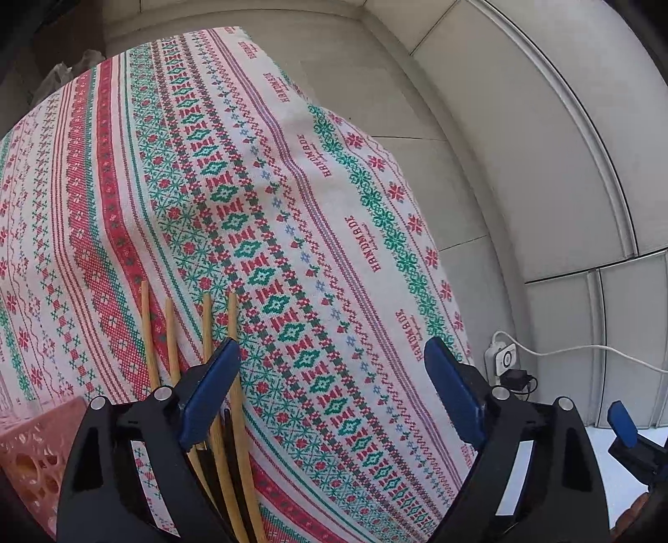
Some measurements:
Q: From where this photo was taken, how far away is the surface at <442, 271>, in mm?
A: The camera is 190 mm from the surface at <442, 271>.
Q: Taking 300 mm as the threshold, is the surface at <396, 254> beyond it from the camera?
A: No.
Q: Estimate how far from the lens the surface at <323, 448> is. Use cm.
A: Depth: 13 cm.
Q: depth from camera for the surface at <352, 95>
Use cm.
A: It's roughly 54 cm from the lens.
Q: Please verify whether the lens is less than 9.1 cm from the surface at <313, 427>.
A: No.
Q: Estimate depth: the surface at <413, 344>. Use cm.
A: About 17 cm.
